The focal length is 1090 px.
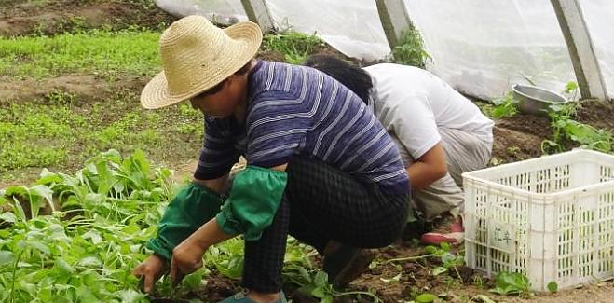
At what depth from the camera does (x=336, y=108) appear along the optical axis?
335 cm

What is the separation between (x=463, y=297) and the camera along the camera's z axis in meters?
3.71

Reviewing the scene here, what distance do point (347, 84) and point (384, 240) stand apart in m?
0.57

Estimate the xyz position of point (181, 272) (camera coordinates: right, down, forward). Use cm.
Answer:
(-39, 38, 343)

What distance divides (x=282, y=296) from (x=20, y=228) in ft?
3.58

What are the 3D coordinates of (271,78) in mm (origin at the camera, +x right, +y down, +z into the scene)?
(-104, -213, 3204)

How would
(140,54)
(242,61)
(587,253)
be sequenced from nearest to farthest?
(242,61)
(587,253)
(140,54)

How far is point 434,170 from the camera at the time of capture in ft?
13.1

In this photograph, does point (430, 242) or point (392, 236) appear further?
point (430, 242)

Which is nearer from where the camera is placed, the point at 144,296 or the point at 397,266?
the point at 144,296

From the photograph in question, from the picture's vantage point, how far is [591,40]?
586 cm

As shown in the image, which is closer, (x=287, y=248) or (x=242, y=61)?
(x=242, y=61)

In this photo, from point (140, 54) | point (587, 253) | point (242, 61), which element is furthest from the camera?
point (140, 54)

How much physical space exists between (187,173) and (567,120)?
2.08 m

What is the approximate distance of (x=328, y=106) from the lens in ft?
10.9

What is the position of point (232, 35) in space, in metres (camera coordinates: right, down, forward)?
(-0.24, -0.36, 3.45)

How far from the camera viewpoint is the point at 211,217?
359 centimetres

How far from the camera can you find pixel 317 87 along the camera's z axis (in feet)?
10.8

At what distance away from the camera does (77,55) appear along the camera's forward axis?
25.3 feet

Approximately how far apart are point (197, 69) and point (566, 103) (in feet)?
10.7

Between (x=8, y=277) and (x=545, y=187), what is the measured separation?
6.87ft

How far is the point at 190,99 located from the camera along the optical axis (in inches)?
125

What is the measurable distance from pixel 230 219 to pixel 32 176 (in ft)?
6.75
